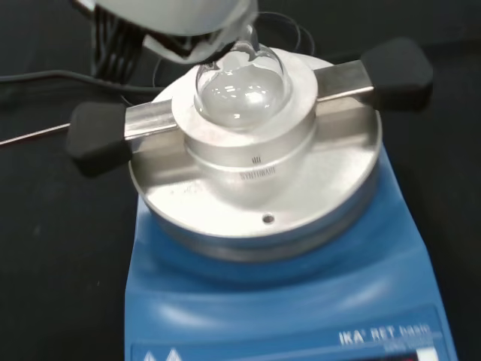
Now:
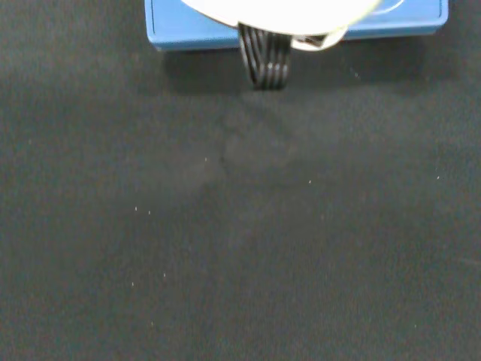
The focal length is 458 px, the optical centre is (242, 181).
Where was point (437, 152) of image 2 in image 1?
out of view
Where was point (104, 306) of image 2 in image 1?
out of view
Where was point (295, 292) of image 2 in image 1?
out of view
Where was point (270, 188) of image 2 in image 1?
out of view
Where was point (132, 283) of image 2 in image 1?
out of view
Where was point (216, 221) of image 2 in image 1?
out of view
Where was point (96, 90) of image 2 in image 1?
out of view
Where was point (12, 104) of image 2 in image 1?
out of view
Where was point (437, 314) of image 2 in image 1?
out of view
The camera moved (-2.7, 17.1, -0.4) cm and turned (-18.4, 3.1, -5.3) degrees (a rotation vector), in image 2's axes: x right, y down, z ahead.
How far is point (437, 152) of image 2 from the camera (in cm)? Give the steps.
In image 1: out of view, so can't triangulate
Estimated depth ≈ 24.1 cm
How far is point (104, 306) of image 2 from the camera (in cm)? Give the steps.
In image 1: out of view, so can't triangulate
Estimated depth ≈ 21.8 cm
